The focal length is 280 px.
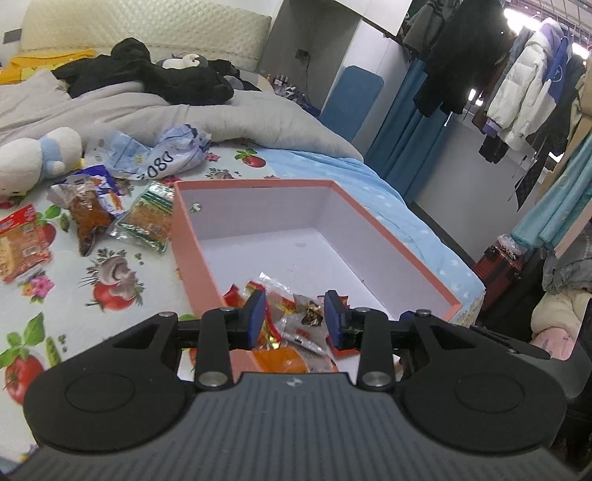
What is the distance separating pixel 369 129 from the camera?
231.1 centimetres

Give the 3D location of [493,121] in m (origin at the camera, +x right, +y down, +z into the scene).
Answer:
(0.835, -0.468, 0.873)

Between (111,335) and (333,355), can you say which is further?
(333,355)

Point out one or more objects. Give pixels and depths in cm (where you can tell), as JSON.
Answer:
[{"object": "pink box", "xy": [192, 252], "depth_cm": 29.8}, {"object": "grey duvet", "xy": [184, 114], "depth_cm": 67.7}, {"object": "white plush toy", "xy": [33, 159]}]

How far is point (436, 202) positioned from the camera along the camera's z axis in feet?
7.21

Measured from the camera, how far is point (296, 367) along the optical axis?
284mm

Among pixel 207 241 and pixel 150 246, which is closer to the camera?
pixel 150 246

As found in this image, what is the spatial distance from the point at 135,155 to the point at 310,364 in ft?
1.84

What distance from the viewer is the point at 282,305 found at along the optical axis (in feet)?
1.32

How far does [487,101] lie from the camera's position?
98.4 cm

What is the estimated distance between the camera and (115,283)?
32.7 centimetres

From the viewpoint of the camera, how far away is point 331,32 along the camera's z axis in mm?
1676

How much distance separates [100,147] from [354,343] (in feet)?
2.10

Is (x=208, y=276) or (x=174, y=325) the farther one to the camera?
(x=208, y=276)

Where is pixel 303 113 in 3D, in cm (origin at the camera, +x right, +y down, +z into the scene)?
(3.4, -49.5, 107.9)

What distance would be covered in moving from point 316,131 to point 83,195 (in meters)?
0.79

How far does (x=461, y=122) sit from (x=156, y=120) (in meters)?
2.17

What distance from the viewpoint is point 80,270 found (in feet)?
1.03
